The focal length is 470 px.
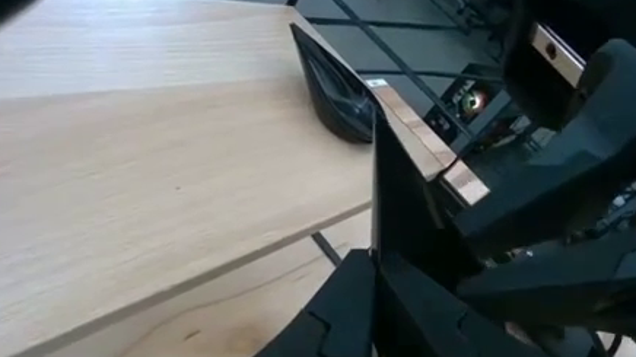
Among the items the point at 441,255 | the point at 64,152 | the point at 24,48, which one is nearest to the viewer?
the point at 441,255

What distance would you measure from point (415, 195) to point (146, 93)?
0.608 feet

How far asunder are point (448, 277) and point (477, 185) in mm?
617

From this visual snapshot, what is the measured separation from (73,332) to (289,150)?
0.156m

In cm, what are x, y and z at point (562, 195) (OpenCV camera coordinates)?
(7.0, 0.5, 13.3)

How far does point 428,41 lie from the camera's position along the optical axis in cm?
384.1

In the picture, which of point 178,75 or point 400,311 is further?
point 178,75

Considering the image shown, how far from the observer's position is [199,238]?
0.208m

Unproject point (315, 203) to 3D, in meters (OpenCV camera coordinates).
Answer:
(-0.001, 0.014, 0.261)

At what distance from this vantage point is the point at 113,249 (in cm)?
18.6

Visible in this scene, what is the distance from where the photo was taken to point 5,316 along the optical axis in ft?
0.497

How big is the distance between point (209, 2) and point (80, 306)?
263mm

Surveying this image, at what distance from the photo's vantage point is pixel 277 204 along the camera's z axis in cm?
24.6

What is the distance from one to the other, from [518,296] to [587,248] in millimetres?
27

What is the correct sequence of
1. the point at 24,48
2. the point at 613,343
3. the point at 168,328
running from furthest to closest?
the point at 613,343
the point at 168,328
the point at 24,48

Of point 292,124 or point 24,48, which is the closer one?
point 24,48

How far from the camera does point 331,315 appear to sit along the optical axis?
0.072 meters

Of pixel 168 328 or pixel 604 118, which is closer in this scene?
pixel 604 118

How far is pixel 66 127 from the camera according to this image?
0.714 feet

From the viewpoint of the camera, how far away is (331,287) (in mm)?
83

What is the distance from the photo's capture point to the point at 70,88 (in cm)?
23.5

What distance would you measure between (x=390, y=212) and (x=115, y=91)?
0.612ft

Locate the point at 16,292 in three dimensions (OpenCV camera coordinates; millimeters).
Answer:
(-101, 38, 159)
